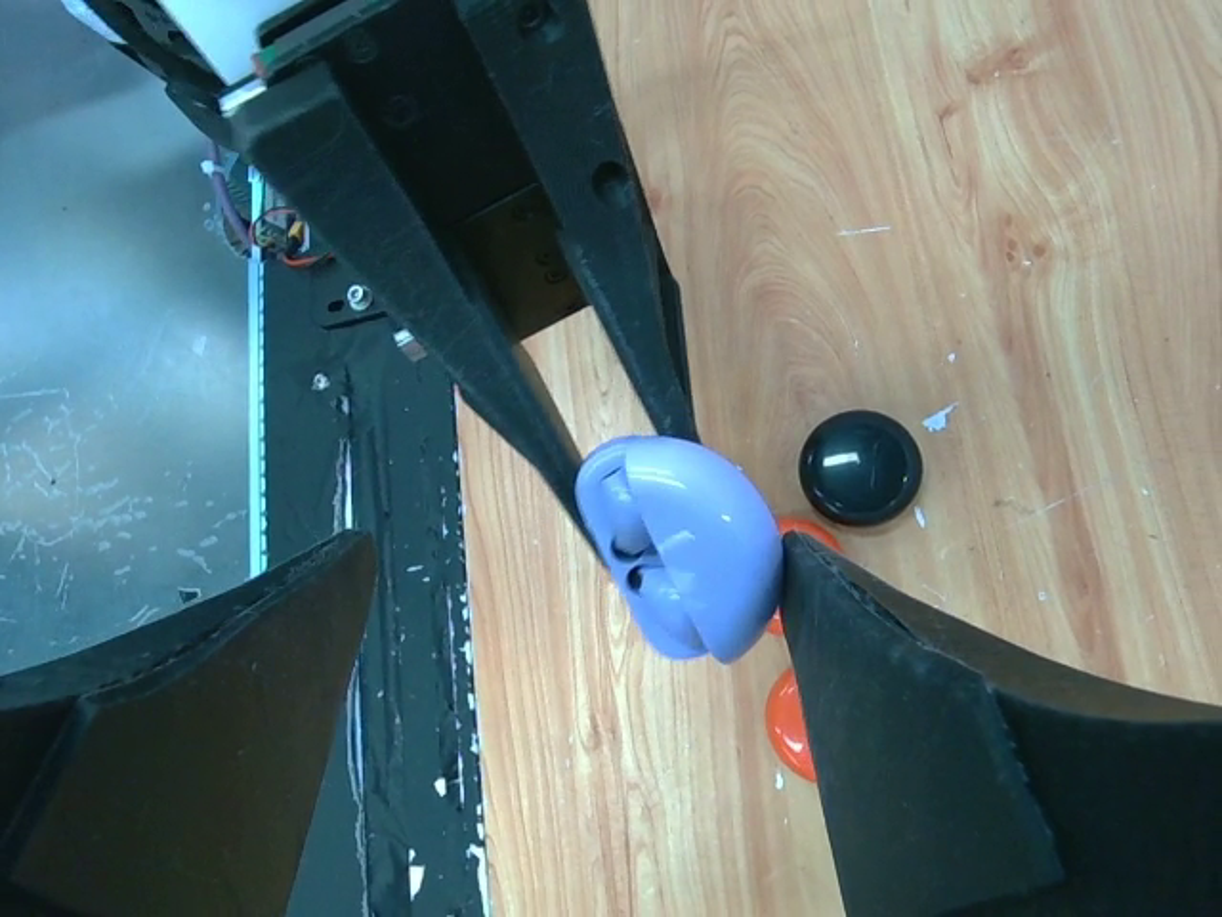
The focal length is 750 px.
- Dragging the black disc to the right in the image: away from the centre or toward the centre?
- Away from the centre
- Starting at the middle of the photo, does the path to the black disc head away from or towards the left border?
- Away from
